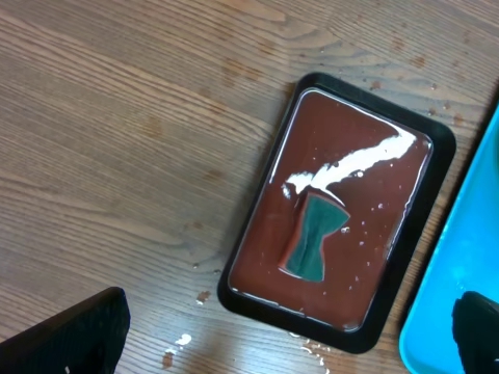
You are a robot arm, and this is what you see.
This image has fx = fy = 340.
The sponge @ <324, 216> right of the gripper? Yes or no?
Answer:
yes
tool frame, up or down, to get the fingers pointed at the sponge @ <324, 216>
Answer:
down
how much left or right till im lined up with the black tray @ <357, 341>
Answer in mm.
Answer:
right: 75 mm
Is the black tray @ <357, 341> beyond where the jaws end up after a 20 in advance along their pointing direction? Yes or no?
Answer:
no
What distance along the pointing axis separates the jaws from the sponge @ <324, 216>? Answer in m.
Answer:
0.269 m
